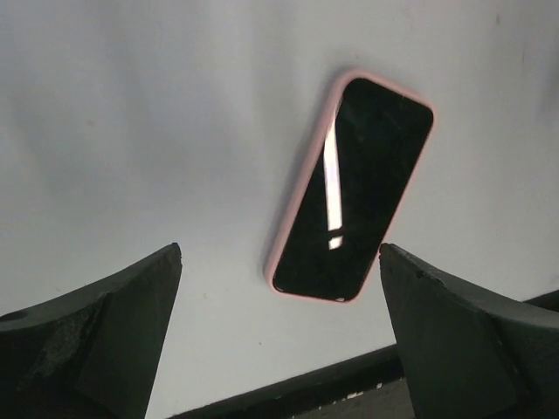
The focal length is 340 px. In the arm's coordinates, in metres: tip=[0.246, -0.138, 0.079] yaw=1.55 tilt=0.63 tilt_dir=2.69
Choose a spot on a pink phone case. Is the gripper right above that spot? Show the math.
Pink phone case: at (355, 73)
Going straight down, the gripper lands at: (247, 208)
Offset right in the image ≈ 0.064 m
Offset up in the image ≈ 0.078 m
Image right, in the arm's axes = (cos(yaw), sin(yaw)) = (cos(1.55), sin(1.55)) = (0.021, 1.000)
Image up, in the arm's axes = (-sin(yaw), cos(yaw)) = (-1.000, 0.021)
Move = offset right · image right + offset up · image up = 0.064 · (0.021, 1.000) + 0.078 · (-1.000, 0.021) = (-0.077, 0.066) m
Target = tip + move = (0.246, -0.138) + (-0.077, 0.066) = (0.169, -0.072) m
Distance to move = √((-0.077)² + 0.066²) = 0.101 m
Lined up (within 0.02 m)? 0.101 ≥ 0.02, so no
